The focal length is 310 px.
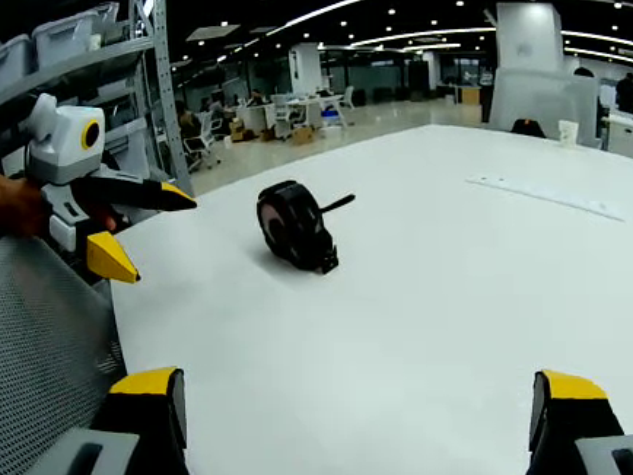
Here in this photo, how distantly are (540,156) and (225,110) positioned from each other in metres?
5.767

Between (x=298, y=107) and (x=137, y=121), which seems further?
(x=298, y=107)

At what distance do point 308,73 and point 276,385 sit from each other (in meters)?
6.331

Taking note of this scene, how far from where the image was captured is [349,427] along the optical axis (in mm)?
164

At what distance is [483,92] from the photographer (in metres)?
4.759

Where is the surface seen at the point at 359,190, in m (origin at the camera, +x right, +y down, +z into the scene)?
(0.075, -0.083, 0.532)

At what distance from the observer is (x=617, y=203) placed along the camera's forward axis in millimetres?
339

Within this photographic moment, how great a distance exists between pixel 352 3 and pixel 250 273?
590.0 centimetres

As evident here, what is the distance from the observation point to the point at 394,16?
191.40 inches

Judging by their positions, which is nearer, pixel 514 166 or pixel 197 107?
pixel 514 166

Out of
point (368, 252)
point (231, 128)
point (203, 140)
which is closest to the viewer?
point (368, 252)

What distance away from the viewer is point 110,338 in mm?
282

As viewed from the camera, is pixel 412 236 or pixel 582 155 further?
pixel 582 155

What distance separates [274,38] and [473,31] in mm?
4068

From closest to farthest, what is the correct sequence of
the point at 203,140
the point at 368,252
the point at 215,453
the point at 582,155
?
the point at 215,453 < the point at 368,252 < the point at 582,155 < the point at 203,140

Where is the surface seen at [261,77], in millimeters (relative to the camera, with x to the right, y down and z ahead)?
(-1225, -3259, 5722)

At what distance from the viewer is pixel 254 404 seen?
0.190 m

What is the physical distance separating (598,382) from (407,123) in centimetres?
486.5

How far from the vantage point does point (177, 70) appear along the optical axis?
5.364m

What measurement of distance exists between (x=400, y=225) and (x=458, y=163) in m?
0.327

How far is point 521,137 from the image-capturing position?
815 mm

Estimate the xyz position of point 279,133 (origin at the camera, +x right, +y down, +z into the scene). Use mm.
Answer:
(-659, -1740, 4981)

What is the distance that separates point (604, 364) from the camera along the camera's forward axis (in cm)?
13.8
